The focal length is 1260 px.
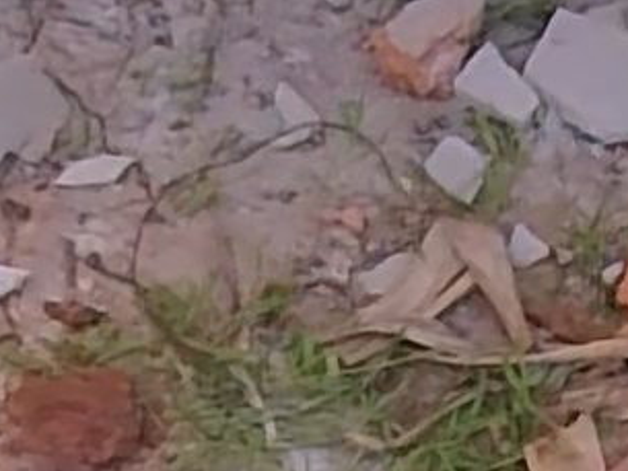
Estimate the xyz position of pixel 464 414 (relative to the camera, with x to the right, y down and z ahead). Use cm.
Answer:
(8.6, 10.2, 71.1)

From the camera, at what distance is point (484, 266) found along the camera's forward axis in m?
0.746

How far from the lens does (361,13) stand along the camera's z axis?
35.29 inches

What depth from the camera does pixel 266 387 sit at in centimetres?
73.1

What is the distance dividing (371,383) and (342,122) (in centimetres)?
20.5

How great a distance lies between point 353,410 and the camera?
71.9 centimetres

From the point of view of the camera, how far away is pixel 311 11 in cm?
90.5

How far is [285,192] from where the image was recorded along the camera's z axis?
2.683 feet

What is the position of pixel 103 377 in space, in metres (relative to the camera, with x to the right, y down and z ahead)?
(-0.115, 0.080, 0.716)

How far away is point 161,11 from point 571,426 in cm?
40.9

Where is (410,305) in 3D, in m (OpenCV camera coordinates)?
(0.058, 0.042, 0.750)

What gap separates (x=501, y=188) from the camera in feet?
2.679

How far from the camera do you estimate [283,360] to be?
0.741 m

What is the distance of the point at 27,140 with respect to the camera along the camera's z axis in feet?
2.693

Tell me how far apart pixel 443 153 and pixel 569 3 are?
15.2 cm

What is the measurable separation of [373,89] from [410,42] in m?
0.040
